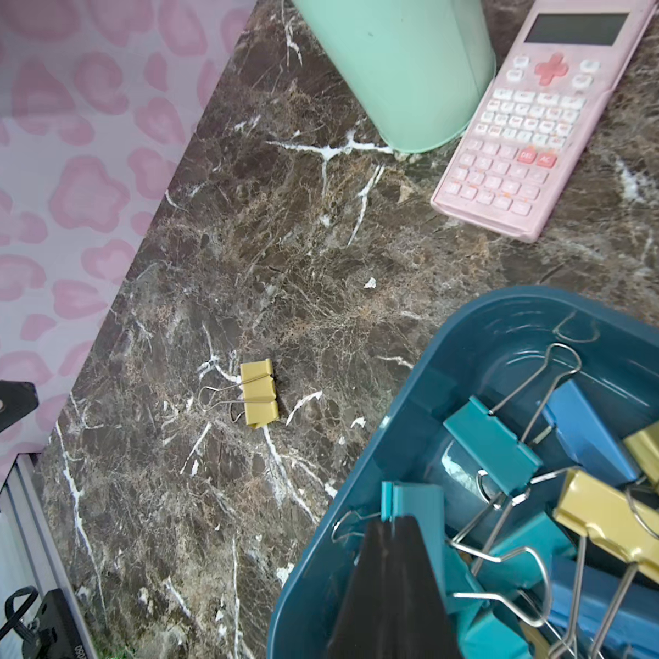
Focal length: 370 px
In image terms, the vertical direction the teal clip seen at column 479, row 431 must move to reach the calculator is up.
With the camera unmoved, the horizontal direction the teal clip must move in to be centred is left.
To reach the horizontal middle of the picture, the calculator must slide left.
